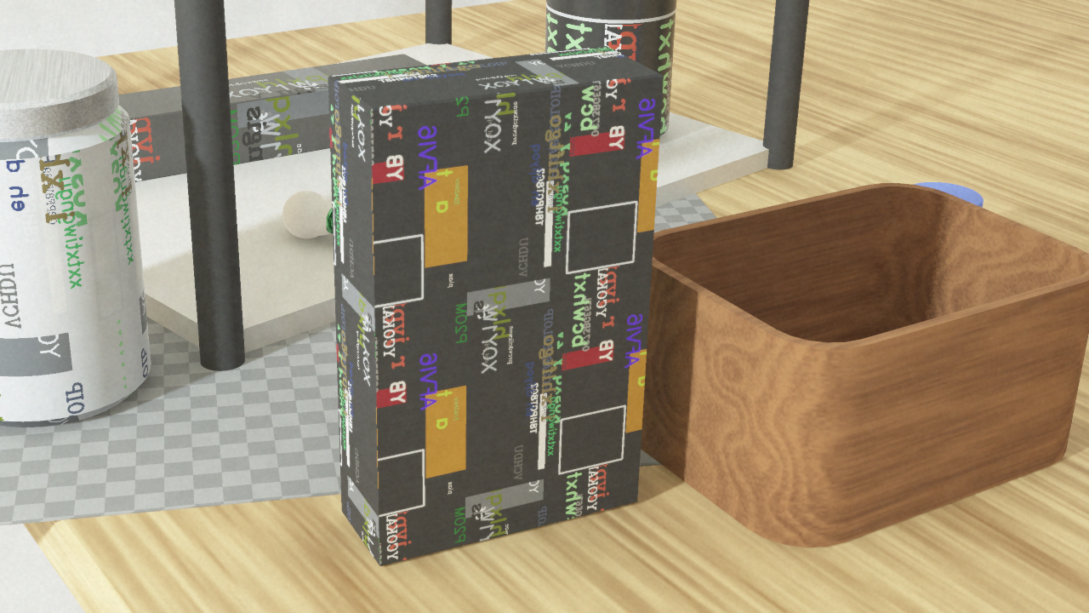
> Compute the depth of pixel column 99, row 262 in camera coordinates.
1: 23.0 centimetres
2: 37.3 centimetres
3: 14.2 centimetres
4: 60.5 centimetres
4
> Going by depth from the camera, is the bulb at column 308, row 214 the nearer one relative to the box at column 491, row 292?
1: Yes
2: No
2
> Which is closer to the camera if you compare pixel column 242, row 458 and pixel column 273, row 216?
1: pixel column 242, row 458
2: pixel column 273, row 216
1
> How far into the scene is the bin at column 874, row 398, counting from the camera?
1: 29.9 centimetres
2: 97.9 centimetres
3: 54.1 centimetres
3
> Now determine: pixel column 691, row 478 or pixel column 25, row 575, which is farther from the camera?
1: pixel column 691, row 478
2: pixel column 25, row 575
2
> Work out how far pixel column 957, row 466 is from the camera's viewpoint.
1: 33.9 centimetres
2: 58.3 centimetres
2
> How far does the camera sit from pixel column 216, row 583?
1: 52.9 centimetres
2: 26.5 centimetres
1
